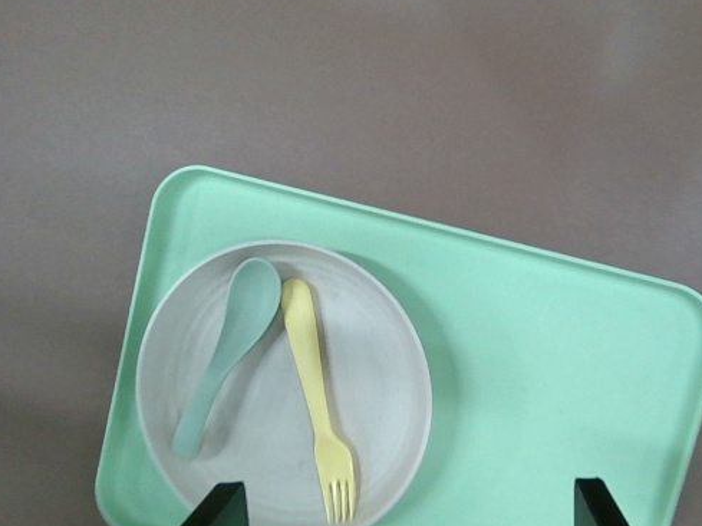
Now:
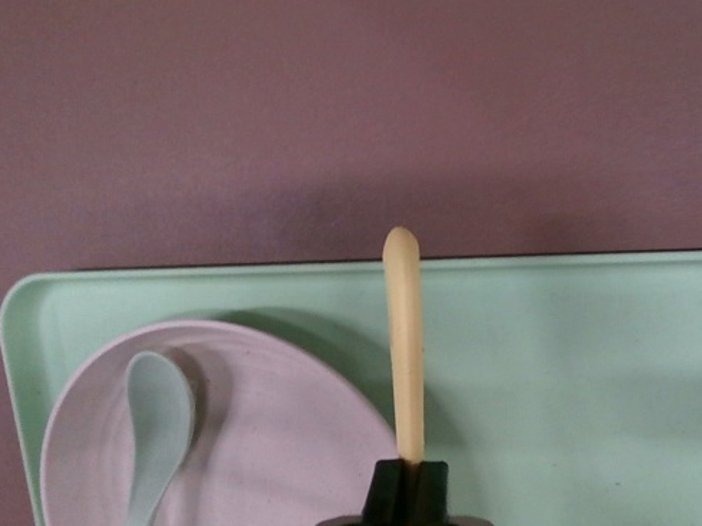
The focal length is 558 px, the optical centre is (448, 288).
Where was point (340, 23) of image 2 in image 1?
[476, 78]
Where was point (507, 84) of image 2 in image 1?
[566, 148]
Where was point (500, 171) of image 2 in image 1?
[546, 197]
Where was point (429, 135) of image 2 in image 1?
[510, 162]
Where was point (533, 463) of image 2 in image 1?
[511, 385]
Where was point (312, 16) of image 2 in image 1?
[459, 68]
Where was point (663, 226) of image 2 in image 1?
[632, 258]
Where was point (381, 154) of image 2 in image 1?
[475, 164]
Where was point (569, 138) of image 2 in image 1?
[593, 191]
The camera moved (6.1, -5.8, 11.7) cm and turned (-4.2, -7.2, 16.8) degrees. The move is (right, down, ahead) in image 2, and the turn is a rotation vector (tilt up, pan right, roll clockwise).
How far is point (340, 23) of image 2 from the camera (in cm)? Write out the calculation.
Same point in image 1: (476, 78)
Lens distortion: small
Without the rotation = (476, 78) rotated by (4.2, 7.2, -16.8) degrees = (477, 19)
Disparity in x = 477 − 340 = 137 px
Pixels from centre = 477 − 448 = 29 px
Depth = (focal length × move right − pixels from centre × move ahead) ÷ disparity = (558 × 6.1 − 29 × 11.7) ÷ 137 = (3403.8 − 339.3) ÷ 137 = 3064.5 ÷ 137 = 22.4 cm
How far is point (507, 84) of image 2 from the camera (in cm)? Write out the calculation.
Same point in image 1: (566, 148)
Lens distortion: small
Without the rotation = (566, 148) rotated by (4.2, 7.2, -16.8) degrees = (589, 59)
Disparity in x = 589 − 507 = 82 px
Pixels from centre = 589 − 448 = 141 px
Depth = (focal length × move right − pixels from centre × move ahead) ÷ disparity = (558 × 6.1 − 141 × 11.7) ÷ 82 = (3403.8 − 1649.7) ÷ 82 = 1754.1 ÷ 82 = 21.4 cm
